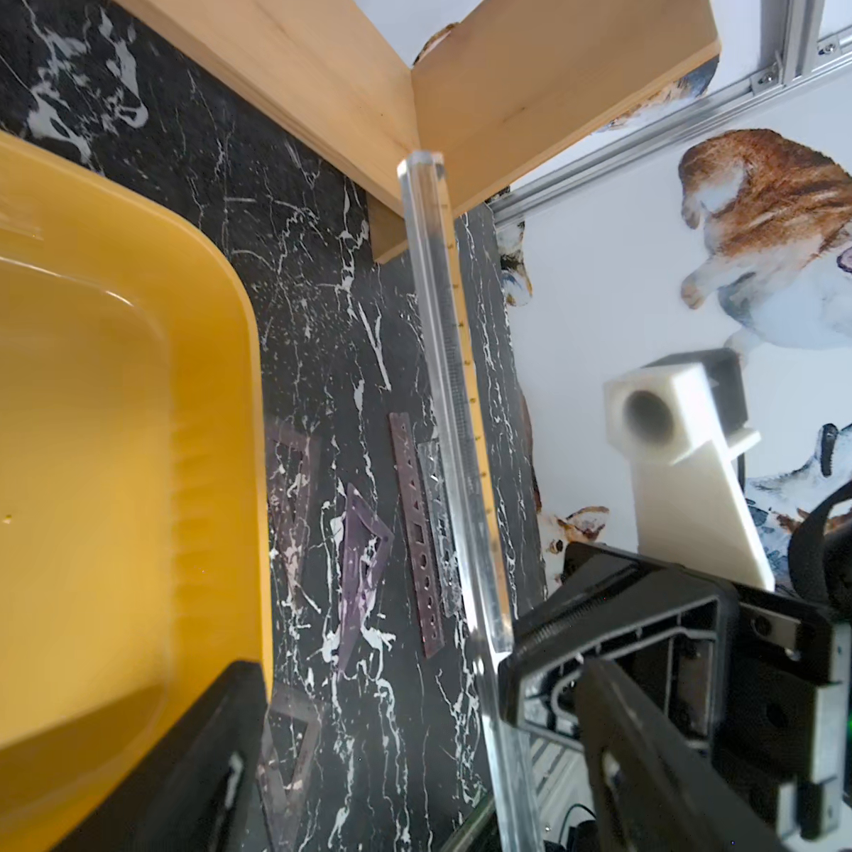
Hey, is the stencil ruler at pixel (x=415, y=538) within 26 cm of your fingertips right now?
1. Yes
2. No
2
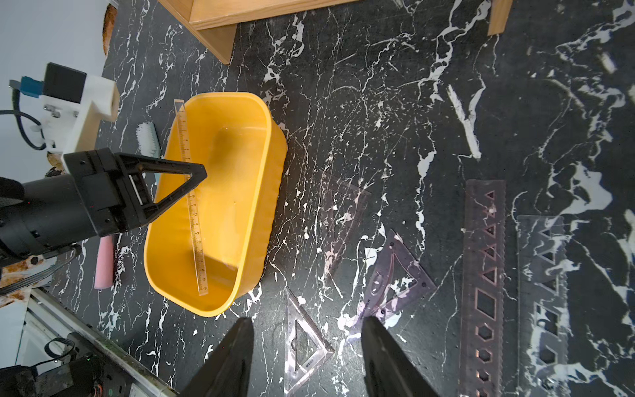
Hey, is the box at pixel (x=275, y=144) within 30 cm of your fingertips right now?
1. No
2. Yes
2
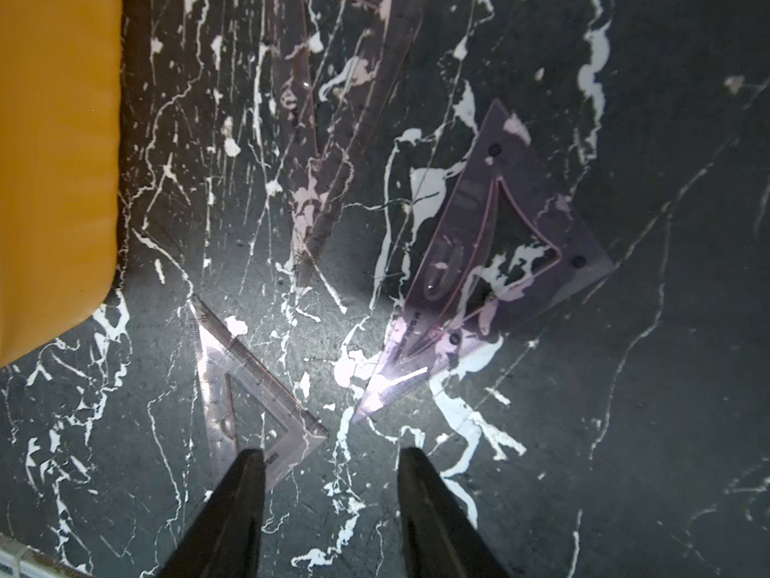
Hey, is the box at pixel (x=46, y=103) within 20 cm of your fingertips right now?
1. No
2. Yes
2
